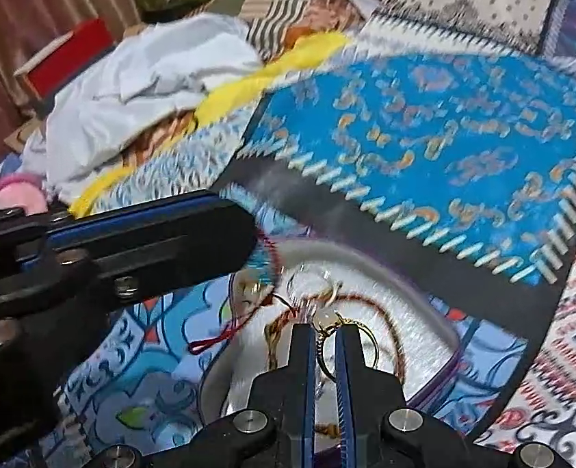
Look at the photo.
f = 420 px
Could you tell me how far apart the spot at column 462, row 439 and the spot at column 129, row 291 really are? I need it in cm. About 7.6 cm, straight-line.
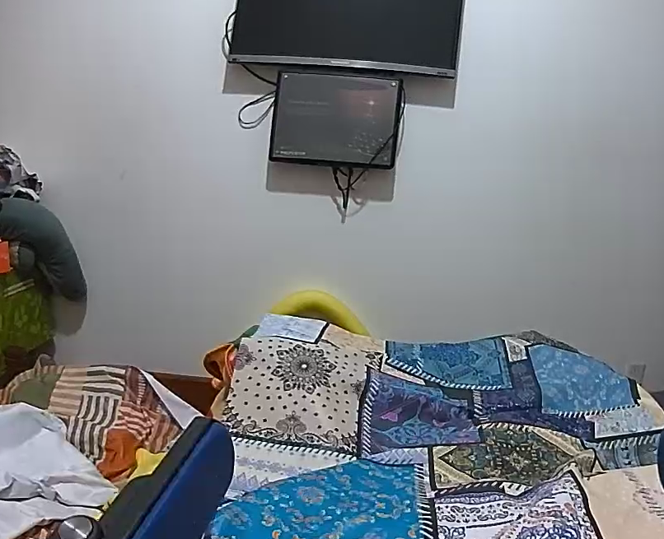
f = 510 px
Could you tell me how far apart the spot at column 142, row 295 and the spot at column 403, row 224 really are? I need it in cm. About 95.8 cm, straight-line.
